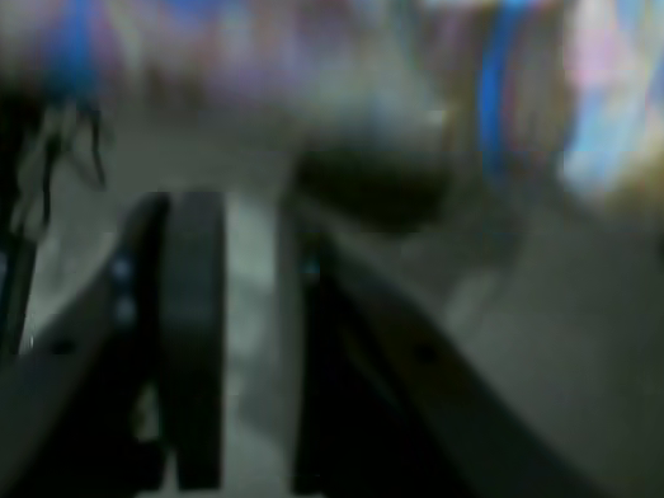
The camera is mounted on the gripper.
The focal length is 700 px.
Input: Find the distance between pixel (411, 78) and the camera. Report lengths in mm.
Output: 147 mm
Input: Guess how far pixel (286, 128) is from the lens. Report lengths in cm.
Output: 14.7 cm
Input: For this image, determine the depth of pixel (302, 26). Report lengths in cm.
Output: 14.2 cm
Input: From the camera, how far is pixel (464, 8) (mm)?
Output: 146 mm
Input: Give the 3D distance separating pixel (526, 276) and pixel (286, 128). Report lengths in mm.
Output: 837 mm
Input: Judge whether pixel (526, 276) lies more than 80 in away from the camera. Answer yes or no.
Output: No
